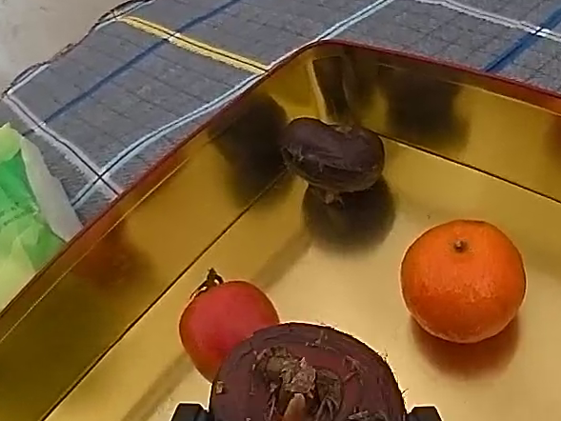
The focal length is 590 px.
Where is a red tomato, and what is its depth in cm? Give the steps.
Location: (224, 311)
Opposite edges: (184, 348), (255, 286)
Size in the image = sqrt((255 - 184)^2 + (348 - 286)^2) = 94 px
Real size: about 3.0 cm
Distance from the camera = focal length * real size / size in the image = 590 * 3.0 / 94 = 18.8 cm
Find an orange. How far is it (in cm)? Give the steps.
Location: (462, 272)
Opposite edges: (401, 281), (526, 281)
Size in the image = 526 - 401 = 125 px
Real size: about 3.8 cm
Distance from the camera = focal length * real size / size in the image = 590 * 3.8 / 125 = 17.9 cm
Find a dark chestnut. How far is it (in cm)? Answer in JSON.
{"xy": [309, 414], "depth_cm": 10.6}
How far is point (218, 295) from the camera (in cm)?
18.0
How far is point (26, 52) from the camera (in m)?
0.838
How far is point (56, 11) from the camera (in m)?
0.836
